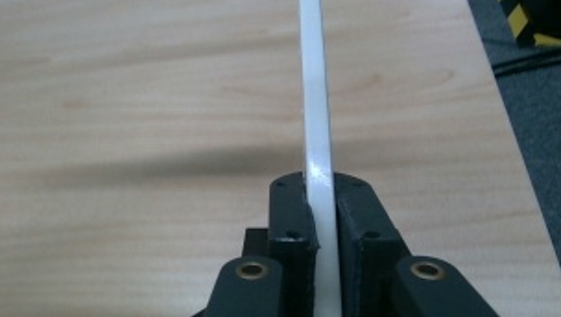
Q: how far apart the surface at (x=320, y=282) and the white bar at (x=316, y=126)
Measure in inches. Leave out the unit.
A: 1.8
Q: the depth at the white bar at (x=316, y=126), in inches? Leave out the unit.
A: 4.6
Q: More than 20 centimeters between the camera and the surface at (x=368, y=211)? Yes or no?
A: No
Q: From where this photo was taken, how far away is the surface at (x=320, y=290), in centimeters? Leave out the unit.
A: 8.6
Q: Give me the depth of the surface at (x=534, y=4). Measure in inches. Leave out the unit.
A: 44.6
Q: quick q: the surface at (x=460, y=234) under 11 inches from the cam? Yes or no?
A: Yes
